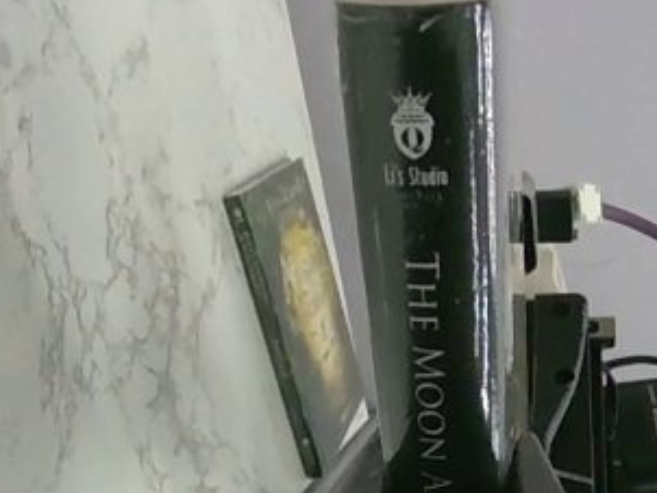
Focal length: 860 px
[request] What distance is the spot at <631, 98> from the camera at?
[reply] 77.4 centimeters
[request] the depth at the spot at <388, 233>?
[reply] 9.3 centimeters
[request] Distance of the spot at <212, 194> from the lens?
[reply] 57.2 centimeters
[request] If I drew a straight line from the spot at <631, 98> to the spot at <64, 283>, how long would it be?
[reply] 56.5 centimeters
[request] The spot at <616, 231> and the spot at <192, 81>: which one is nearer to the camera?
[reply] the spot at <192, 81>
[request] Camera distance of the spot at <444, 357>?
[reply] 9.7 centimeters
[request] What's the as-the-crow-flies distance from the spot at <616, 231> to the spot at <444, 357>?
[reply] 73.5 centimeters
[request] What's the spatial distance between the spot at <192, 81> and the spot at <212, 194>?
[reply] 7.3 centimeters
